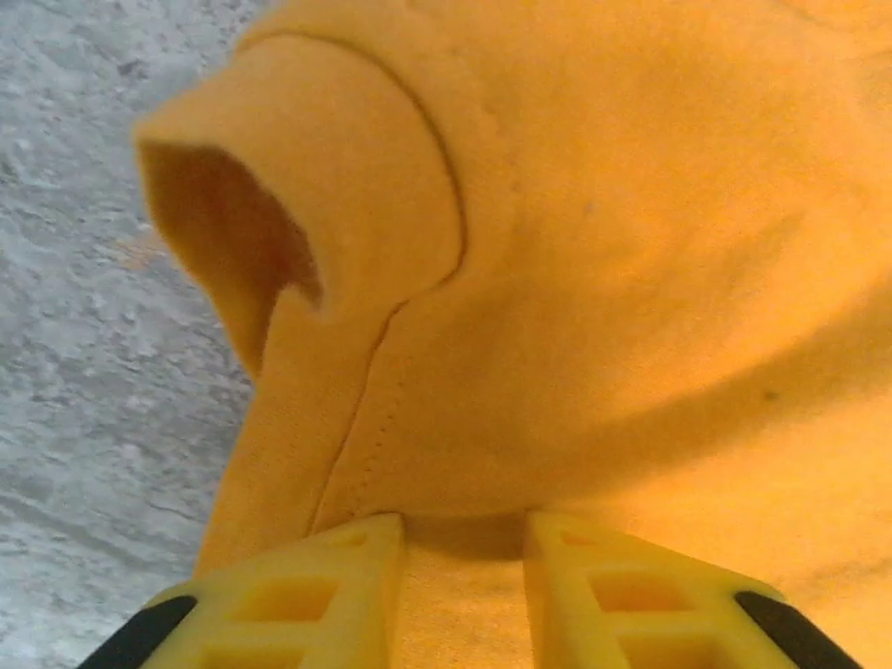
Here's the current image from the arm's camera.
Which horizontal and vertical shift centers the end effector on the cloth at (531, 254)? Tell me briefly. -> Slide 1.1 centimetres right and 4.7 centimetres up.
